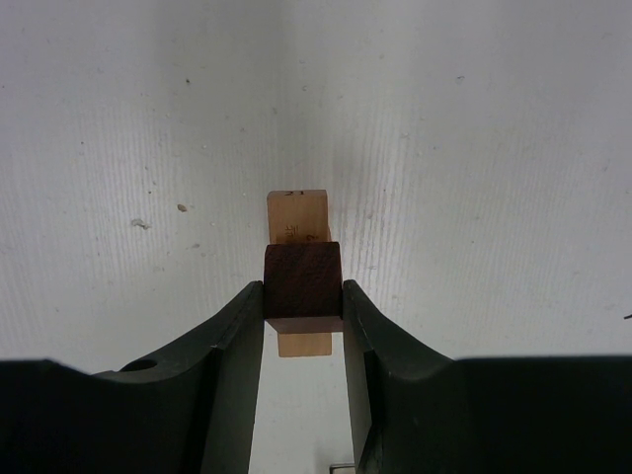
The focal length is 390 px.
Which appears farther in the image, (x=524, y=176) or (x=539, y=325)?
(x=539, y=325)

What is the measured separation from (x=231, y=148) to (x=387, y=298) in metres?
0.134

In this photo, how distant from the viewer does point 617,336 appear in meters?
0.266

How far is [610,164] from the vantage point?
228 mm

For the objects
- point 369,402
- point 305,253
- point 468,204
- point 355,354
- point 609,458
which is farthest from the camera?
point 468,204

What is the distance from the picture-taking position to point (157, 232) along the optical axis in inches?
9.22

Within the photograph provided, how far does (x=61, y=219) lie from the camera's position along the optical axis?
0.230m

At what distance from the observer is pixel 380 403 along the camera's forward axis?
0.207ft

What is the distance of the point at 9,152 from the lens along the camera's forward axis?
21.7 cm

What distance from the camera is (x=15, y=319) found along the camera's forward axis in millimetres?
250

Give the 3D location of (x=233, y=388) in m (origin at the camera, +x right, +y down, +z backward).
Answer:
(-0.021, 0.036, -0.095)

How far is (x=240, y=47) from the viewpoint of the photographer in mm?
204

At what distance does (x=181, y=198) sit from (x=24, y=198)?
0.301 feet

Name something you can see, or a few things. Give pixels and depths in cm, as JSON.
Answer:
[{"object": "tan bar", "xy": [298, 215], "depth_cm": 16.0}, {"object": "dark block", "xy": [302, 279], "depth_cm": 14.8}]

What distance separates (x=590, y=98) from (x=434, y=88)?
0.292 feet

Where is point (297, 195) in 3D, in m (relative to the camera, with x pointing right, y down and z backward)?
(-0.008, -0.018, -0.160)

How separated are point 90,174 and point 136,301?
8.3 cm
